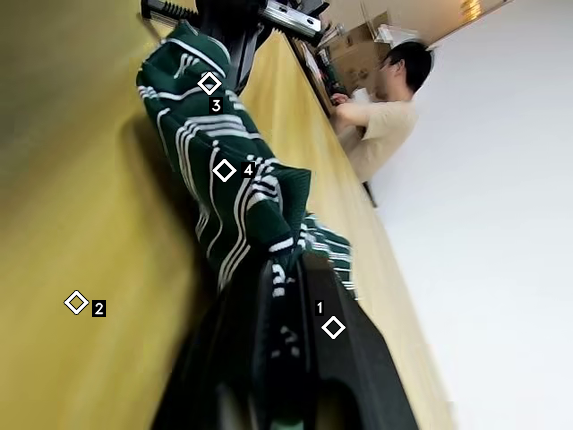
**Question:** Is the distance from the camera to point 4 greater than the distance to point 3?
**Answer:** No

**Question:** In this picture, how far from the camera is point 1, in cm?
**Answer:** 6.1 centimeters

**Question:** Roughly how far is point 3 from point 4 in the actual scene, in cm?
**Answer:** 5.7 centimeters

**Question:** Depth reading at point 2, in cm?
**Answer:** 9.7 centimeters

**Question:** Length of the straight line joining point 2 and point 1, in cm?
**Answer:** 9.3 centimeters

